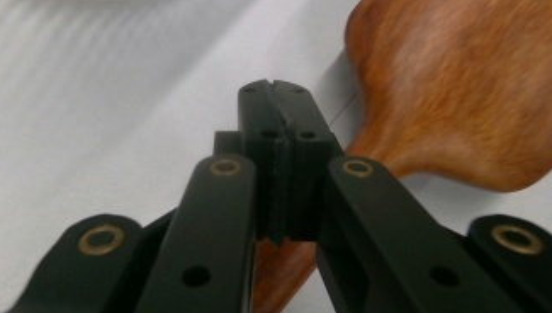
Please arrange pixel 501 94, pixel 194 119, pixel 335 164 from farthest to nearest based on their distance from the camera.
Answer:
pixel 194 119 > pixel 501 94 > pixel 335 164

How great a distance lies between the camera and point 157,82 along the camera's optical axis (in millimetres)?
135

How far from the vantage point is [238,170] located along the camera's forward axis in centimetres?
7.9

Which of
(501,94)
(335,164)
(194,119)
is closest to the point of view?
(335,164)

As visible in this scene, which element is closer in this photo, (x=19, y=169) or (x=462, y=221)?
(x=19, y=169)

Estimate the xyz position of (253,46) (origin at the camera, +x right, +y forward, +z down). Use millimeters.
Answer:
(-9, 145, -43)

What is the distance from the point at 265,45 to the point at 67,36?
2.98 inches

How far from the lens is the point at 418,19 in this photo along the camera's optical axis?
0.116m

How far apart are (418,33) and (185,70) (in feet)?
0.267

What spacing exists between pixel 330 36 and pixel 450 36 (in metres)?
0.050

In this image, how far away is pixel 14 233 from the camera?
0.118 metres

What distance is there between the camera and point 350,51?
0.124 metres

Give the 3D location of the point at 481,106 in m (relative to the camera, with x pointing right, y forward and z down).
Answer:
(0.061, 0.114, -0.015)

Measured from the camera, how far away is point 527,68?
114mm

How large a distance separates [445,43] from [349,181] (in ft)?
0.212

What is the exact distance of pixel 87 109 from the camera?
0.129 meters

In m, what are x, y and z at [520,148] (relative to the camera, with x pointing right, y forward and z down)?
(0.074, 0.117, -0.002)

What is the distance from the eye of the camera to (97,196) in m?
0.125

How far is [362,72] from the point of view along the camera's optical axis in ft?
0.393

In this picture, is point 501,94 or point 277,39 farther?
point 277,39

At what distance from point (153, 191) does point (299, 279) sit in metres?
0.060

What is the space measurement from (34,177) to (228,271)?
0.103 m

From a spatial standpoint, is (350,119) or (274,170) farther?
(350,119)
